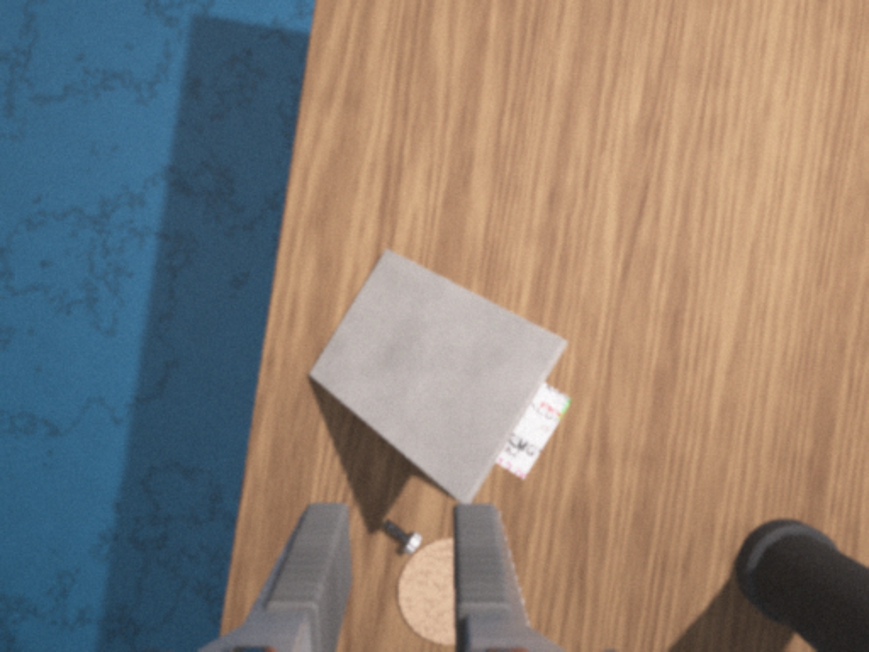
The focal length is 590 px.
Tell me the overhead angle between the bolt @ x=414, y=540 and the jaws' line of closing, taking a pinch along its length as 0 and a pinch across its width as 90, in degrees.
38°.

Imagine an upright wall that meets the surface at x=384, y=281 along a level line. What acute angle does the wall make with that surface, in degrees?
49°.

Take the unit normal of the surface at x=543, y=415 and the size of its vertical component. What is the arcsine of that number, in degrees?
90°.

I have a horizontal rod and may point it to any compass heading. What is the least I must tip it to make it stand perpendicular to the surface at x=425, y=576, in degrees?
90°.

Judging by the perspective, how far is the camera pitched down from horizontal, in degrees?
88°.

